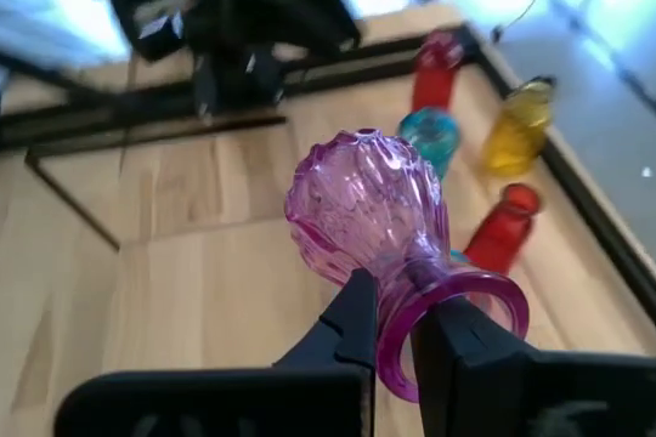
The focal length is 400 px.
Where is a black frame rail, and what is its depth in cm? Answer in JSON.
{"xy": [64, 129], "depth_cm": 54.6}
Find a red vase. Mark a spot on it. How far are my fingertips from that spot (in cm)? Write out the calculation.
Where the fingertips would meet: at (389, 286), depth: about 10.9 cm
Red vase: at (502, 234), depth: about 37.1 cm
Forward = object depth - fingertip depth = 37.1 - 10.9 = 26.2 cm
Right of the fingertips: about 13.1 cm
Down from the fingertips: about -0.4 cm
Distance = sqrt(forward^2 + right^2 + down^2) = sqrt(26.2^2 + 13.1^2 + (-0.4)^2) = 29.3 cm
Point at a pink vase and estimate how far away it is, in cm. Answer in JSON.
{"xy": [363, 202], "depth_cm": 13.0}
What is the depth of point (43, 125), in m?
0.552
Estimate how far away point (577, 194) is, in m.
0.467
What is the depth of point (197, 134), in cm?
55.0
